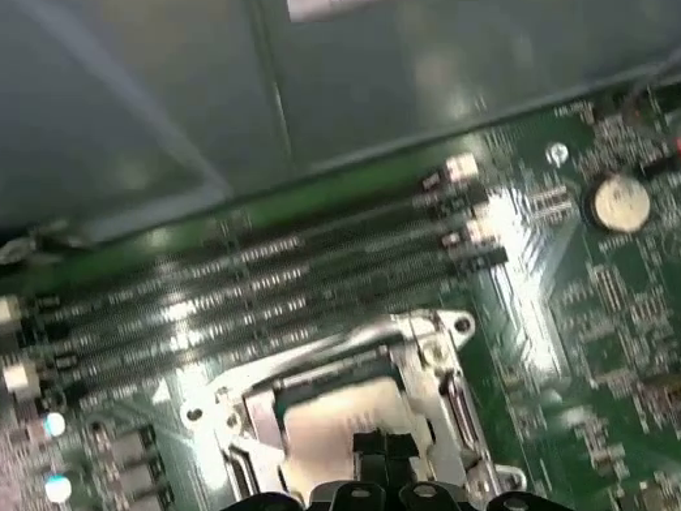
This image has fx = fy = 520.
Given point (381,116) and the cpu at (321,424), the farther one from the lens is the cpu at (321,424).
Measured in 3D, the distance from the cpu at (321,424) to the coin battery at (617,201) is 13 centimetres.
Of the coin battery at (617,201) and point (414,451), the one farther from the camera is the coin battery at (617,201).
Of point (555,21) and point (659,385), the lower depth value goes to point (555,21).
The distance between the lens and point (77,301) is 17 centimetres.
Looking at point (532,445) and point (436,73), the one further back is point (532,445).
